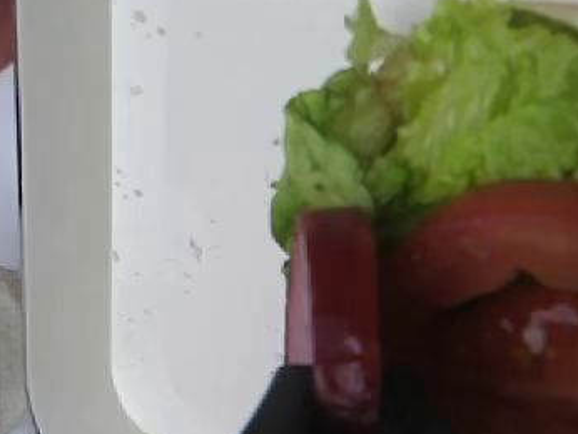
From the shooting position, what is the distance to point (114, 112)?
24.4 centimetres

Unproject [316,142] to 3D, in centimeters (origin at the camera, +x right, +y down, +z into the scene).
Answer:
(0.5, -1.3, 14.7)

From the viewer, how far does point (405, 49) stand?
0.139 meters

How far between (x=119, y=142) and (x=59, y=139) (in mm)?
17

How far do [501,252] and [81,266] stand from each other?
6.49 inches

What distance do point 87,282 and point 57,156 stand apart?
0.042 metres

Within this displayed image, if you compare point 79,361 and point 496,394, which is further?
point 79,361

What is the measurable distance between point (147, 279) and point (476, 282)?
0.143m

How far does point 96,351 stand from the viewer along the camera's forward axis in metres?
0.266

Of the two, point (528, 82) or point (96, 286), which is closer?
point (528, 82)

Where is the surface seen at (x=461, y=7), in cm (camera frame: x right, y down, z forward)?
(2.8, -3.5, 13.3)

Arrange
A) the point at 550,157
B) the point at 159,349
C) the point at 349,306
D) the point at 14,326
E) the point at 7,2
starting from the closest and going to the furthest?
1. the point at 349,306
2. the point at 550,157
3. the point at 7,2
4. the point at 159,349
5. the point at 14,326

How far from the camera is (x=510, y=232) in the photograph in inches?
4.71

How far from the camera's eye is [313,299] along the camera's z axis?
10.2cm

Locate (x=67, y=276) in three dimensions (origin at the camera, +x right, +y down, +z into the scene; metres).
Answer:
(-0.067, 0.018, 0.254)

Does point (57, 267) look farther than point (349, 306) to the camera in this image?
Yes

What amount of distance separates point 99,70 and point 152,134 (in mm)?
26

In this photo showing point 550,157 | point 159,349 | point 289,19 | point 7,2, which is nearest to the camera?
point 550,157

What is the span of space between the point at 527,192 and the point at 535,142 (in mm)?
11

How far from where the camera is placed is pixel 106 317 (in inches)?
10.41

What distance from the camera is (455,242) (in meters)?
0.125

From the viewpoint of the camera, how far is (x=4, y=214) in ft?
1.000

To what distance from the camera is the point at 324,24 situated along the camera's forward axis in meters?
0.184
